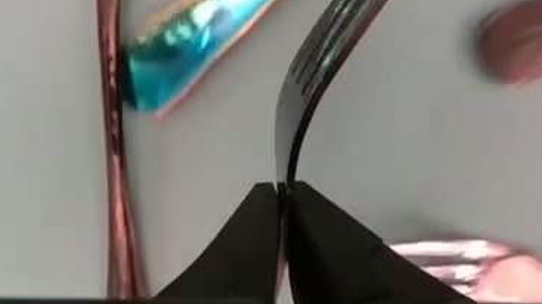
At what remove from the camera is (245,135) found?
126 millimetres

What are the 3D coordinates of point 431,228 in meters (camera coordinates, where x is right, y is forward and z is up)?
(0.043, 0.133, -0.020)

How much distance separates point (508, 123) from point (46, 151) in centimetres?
12.2

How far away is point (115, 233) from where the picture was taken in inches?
5.31

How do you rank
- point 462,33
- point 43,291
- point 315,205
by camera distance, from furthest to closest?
point 43,291 → point 462,33 → point 315,205

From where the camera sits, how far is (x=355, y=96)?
123 mm

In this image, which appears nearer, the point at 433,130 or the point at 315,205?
the point at 315,205

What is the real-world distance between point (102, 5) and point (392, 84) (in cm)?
7.6

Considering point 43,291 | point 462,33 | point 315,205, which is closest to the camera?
point 315,205

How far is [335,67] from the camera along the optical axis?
0.116 metres

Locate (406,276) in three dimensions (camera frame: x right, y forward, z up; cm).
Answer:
(1.8, 6.7, -1.7)

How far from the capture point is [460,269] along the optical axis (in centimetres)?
13.3

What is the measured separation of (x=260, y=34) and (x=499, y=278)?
0.090 metres

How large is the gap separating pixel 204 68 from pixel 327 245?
0.062 m

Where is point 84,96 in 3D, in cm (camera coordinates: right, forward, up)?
(-5.0, 12.4, 1.5)

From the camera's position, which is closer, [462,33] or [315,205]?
[315,205]

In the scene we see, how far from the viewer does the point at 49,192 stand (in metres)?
0.132

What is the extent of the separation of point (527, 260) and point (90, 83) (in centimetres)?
12.5

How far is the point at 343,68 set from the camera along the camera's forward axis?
12.0cm

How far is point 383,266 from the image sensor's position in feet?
0.229

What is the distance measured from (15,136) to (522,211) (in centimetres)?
13.8

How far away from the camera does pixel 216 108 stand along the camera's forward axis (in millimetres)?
124

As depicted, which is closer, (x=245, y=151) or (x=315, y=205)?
(x=315, y=205)
